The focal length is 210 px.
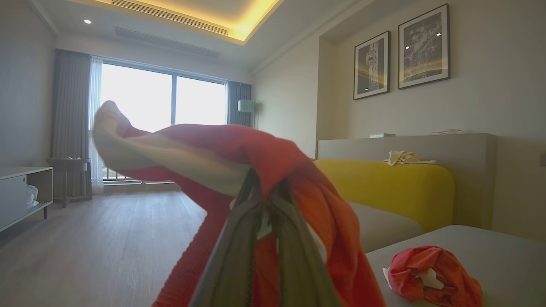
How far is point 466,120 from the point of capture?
1.505 meters

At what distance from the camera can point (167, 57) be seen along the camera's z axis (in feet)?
10.801

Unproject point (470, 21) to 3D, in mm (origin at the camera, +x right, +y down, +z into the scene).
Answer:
(1520, -961, 1501)

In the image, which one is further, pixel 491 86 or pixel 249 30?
pixel 249 30

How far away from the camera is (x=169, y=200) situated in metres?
2.806

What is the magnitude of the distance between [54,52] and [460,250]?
4291 mm

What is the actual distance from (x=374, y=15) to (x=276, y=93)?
5.422 feet

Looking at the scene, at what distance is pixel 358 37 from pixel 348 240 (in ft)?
9.322

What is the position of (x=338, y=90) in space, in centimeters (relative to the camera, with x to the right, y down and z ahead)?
(83.5, -71.6, 262.0)

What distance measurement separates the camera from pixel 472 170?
1.212 m

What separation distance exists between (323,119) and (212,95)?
220.1cm

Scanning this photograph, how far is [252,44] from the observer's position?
320.8 centimetres

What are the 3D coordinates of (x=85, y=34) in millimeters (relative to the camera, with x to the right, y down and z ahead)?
(-2575, -1573, 2786)

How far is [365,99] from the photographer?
2.284 metres

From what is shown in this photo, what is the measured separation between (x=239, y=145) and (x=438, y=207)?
5.040 feet

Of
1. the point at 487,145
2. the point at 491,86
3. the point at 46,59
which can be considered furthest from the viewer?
the point at 46,59

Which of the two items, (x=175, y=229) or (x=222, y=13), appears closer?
(x=175, y=229)

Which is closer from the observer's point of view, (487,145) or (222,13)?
(487,145)

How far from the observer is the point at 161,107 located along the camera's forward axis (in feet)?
11.139

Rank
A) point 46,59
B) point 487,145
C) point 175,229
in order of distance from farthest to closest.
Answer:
point 46,59 → point 175,229 → point 487,145

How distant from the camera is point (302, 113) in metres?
2.760

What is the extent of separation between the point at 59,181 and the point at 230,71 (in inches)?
112.49

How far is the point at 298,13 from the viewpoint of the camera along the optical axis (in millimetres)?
2493
